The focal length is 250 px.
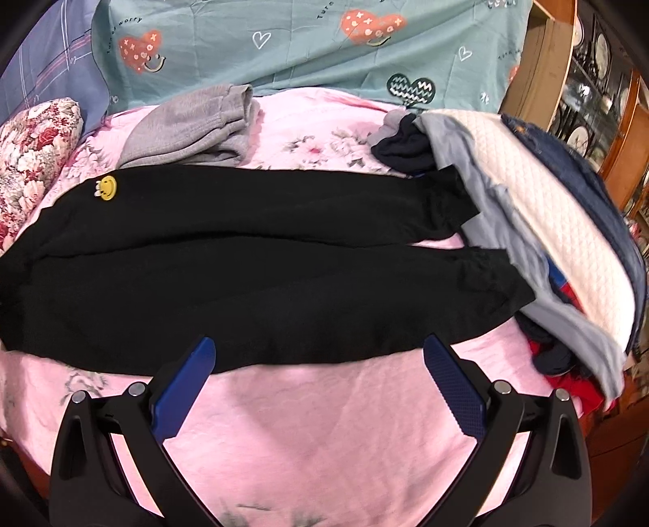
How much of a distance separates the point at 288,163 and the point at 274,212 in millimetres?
138

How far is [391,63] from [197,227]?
2.060 ft

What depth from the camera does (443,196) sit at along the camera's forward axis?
34.8 cm

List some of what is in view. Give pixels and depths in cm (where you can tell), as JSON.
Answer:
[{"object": "teal heart-print cover", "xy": [304, 44]}, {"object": "pink bed sheet", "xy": [325, 425], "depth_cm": 16.7}]

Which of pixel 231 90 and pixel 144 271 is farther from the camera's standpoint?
pixel 231 90

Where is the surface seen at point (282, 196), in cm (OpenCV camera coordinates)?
(-5.1, -9.2, 32.3)

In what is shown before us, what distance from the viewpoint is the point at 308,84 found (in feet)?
1.681

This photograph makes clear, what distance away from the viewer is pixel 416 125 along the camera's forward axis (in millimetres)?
376

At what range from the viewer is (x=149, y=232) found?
25.3 centimetres

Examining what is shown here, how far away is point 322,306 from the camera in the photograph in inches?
8.64

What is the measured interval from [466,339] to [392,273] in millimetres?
109

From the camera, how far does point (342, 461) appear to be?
147 millimetres

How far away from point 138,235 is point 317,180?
26.4 cm

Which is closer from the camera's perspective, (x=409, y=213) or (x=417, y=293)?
(x=417, y=293)

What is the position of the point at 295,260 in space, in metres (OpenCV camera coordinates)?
(-0.027, -0.006, 0.260)

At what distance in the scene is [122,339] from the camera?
0.174m

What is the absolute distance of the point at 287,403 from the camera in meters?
0.175

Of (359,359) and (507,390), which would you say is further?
(359,359)
